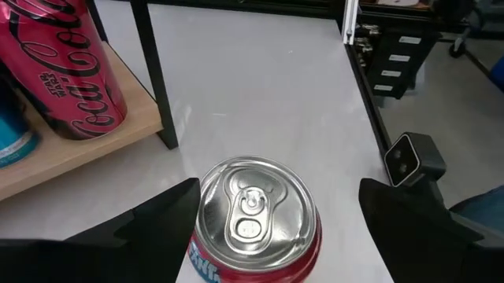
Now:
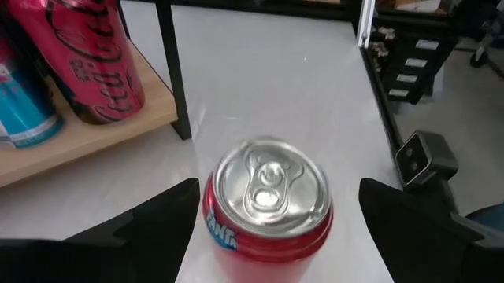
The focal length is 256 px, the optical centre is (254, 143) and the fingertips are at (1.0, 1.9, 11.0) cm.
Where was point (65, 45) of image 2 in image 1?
[35, 60]
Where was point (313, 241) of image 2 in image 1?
[303, 267]
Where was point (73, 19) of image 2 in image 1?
[42, 31]
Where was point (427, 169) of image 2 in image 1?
[416, 171]
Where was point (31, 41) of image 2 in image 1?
out of view
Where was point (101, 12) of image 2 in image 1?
[74, 22]
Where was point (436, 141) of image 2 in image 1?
[424, 143]
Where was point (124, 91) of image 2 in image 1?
[104, 104]
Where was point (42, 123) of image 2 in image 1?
[16, 141]
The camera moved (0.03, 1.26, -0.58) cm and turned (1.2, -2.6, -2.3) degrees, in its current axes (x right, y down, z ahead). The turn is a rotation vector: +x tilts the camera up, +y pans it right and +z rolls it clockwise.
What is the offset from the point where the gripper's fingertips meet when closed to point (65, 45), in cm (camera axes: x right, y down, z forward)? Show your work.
Same point in image 1: (35, 60)
Lens distortion: small
Corrected for the turn = (35, 60) rotated by (-1.2, 2.6, 2.3) degrees = (59, 61)
Parallax in y = 61 - 45 = 16 px
Pixels from centre = 61 - 143 = -82 px
Depth = (focal length × move down - pixels from centre × move ahead) / parallax = (256 × 1.26 - (-82) × (-0.58)) / 16 = (322.56 - 47.56) / 16 = 275 / 16 = 17.2 cm
Right of the camera ≈ -12.9 cm
Down from the camera ≈ -6.7 cm
Offset = (right, down, depth) - fingertips = (-12.9, -6.7, 17.2) - (1.0, 1.9, 11.0) = (-13.9, -8.6, 6.2) cm
Would the fingertips close on that exact spot? no
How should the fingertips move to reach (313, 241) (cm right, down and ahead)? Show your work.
Same point in image 1: (303, 267)
Lens distortion: small
Corrected for the turn = (303, 267) rotated by (-1.2, 2.6, 2.3) degrees = (310, 277)
Parallax in y = 277 - 241 = 36 px
Pixels from centre = 277 - 143 = 134 px
Depth = (focal length × move down - pixels from centre × move ahead) / parallax = (256 × 1.26 - 134 × (-0.58)) / 36 = (322.56 - (-77.72)) / 36 = 400.28 / 36 = 11.1 cm
Right of the camera = (x - centre x) × depth / focal length = (313 - 254) × 11.1 / 256 = 2.6 cm
Down from the camera = (y - centre y) × depth / focal length = (241 - 143) × 11.1 / 256 = 4.2 cm
Offset = (right, down, depth) - fingertips = (2.6, 4.2, 11.1) - (1.0, 1.9, 11.0) = (1.6, 2.3, 0.1) cm
Would the fingertips close on that exact spot? no
